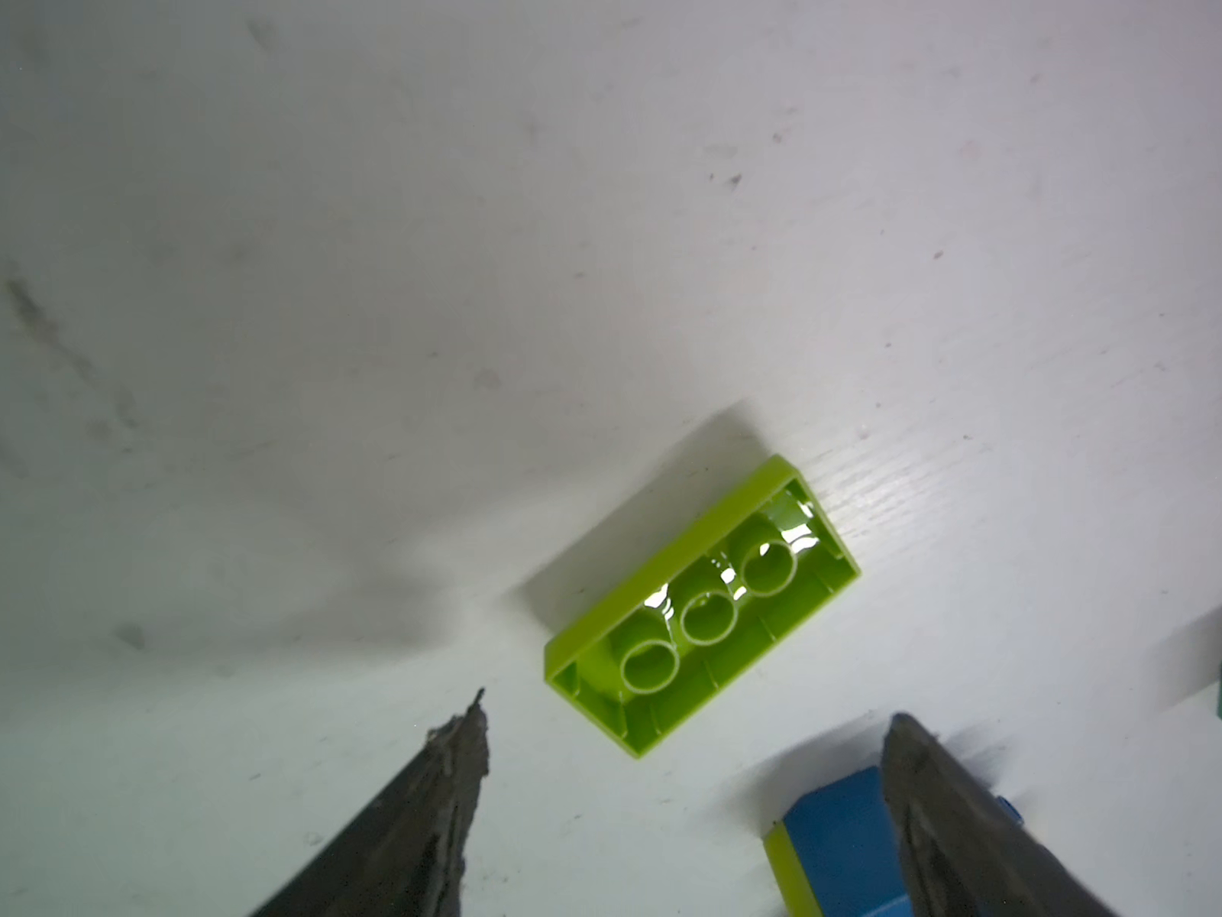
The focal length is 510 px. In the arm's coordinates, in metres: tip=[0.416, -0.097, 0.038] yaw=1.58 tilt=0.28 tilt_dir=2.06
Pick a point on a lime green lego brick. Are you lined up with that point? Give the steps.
Lime green lego brick: at (702, 608)
Where the gripper would land: (663, 666)
Gap right in the picture ≈ 0.010 m
Gap up in the picture ≈ 0.009 m
Picture right, in the arm's axes = (cos(yaw), sin(yaw)) = (cos(1.58), sin(1.58)) = (-0.009, 1.000)
Picture up, in the arm's axes = (-sin(yaw), cos(yaw)) = (-1.000, -0.009)
Move = gap right * picture right + gap up * picture up = 0.010 * (-0.009, 1.000) + 0.009 * (-1.000, -0.009) = (-0.009, 0.010) m
Target = tip + move = (0.416, -0.097) + (-0.009, 0.010) = (0.407, -0.087) m
Distance to move = sqrt((-0.009)^2 + 0.010^2) = 0.013 m
Lined up (within 0.02 m)? 0.013 < 0.02, so yes
